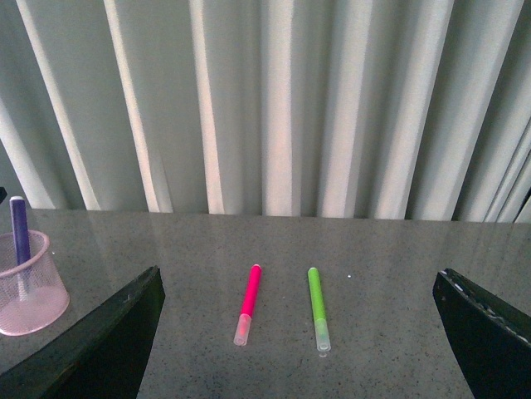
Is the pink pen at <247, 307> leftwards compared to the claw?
yes

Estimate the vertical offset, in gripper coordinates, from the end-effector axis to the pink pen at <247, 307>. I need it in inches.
Move 10.3 in down.

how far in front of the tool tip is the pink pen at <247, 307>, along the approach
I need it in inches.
Close to 9.0 in.

